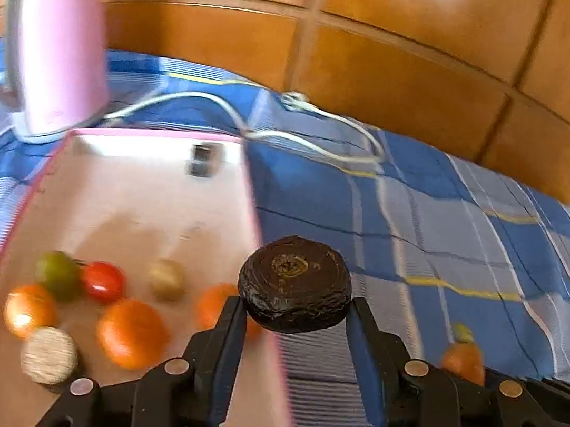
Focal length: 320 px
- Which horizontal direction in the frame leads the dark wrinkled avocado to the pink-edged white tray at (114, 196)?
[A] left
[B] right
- [A] left
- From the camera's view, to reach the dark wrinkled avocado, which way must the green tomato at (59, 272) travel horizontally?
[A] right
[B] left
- [A] right
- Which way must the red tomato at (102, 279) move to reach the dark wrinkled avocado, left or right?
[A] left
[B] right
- [B] right
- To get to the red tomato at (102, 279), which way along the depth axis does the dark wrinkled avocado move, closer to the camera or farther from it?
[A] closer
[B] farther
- [B] farther
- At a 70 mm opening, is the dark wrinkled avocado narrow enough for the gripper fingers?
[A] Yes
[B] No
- [A] Yes
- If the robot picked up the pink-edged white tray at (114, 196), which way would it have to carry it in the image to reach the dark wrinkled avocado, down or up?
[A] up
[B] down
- [B] down
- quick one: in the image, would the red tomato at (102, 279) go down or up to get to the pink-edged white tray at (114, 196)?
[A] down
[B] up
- [B] up
